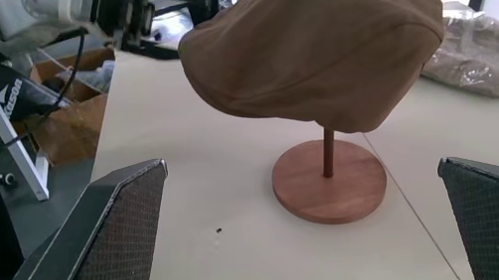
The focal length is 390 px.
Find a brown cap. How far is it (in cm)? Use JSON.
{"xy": [326, 45], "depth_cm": 31.8}
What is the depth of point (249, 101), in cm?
36.7
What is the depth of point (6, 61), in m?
0.461
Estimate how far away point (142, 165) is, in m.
0.094
